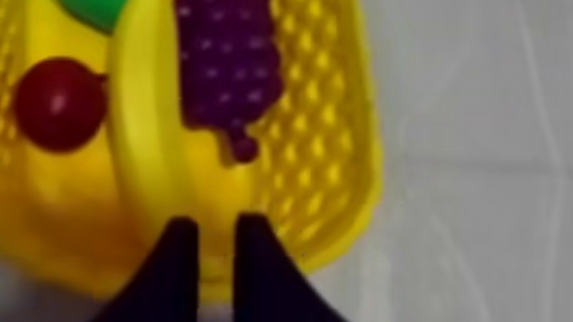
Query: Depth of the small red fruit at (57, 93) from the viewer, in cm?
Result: Roughly 29.4 centimetres.
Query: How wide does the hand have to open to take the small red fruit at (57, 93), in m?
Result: I'd say 0.045 metres.
